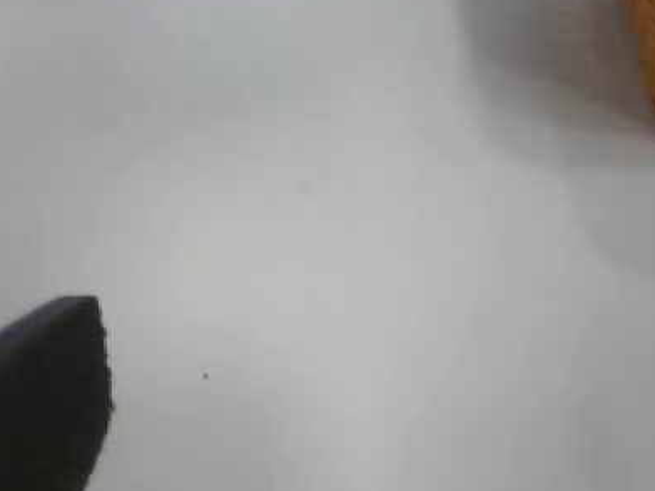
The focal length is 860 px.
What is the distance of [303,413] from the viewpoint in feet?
1.198

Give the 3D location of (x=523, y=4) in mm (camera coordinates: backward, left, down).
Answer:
(-465, -109, -134)

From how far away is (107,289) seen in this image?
1.278 ft

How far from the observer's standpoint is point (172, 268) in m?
0.394

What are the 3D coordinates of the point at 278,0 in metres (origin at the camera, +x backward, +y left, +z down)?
(-0.463, 0.027, -0.133)

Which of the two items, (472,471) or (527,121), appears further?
(527,121)

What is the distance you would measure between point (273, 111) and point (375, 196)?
0.070m

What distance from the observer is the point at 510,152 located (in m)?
0.422

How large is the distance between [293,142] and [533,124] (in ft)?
0.402

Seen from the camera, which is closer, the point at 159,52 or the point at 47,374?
the point at 47,374

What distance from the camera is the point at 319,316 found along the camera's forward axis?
38.4 centimetres

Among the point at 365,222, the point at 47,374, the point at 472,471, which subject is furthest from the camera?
the point at 365,222

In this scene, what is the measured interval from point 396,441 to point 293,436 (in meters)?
0.042

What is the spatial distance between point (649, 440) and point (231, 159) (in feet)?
0.743

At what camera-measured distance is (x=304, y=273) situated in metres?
0.394

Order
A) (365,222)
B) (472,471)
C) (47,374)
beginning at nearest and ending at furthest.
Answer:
1. (47,374)
2. (472,471)
3. (365,222)

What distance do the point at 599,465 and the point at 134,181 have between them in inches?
9.51

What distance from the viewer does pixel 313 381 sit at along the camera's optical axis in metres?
0.371

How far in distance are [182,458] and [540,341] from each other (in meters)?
0.157

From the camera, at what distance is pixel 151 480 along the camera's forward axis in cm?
35.4

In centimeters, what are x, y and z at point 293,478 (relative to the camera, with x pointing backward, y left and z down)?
(-35.4, 1.3, 9.1)

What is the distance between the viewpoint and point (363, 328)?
382 mm

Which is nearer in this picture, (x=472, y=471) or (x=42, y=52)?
(x=472, y=471)
